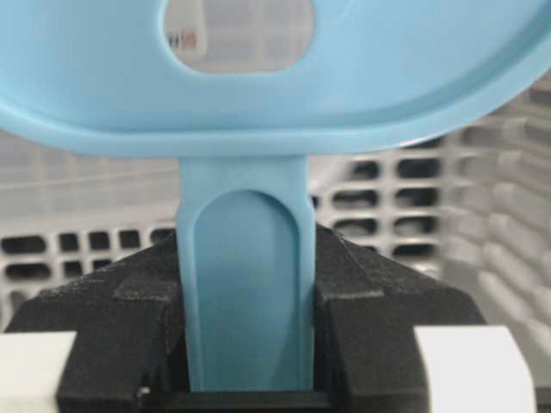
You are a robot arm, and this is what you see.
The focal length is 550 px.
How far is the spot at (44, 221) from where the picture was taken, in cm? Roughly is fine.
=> Around 25 centimetres.
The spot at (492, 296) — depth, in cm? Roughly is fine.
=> Maybe 24 centimetres.
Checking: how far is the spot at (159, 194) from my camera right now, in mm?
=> Maybe 252 millimetres.
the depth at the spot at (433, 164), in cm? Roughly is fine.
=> Roughly 26 centimetres.
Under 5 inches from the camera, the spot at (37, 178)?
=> No
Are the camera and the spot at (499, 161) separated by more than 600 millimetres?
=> No
